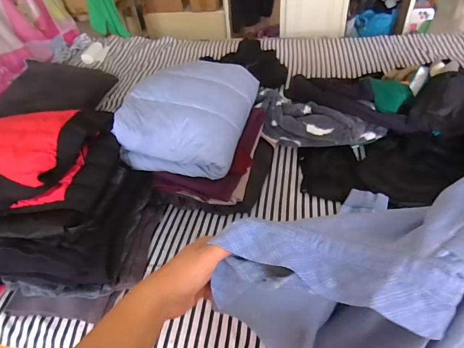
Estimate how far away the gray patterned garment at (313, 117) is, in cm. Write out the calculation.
Edge pixels: (257, 95), (382, 137)
Real size ≈ 37.6 cm
Size in the image = √((382 - 257)² + (137 - 95)²) = 132 px
Focal length ≈ 340 px
Depth = focal length × real size / size in the image = 340 × 37.6 / 132 = 96.8 cm
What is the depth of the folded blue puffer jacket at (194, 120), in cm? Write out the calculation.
Edge pixels: (113, 119), (248, 119)
Real size ≈ 32.3 cm
Size in the image = 248 - 113 = 135 px
Depth = focal length × real size / size in the image = 340 × 32.3 / 135 = 81.3 cm
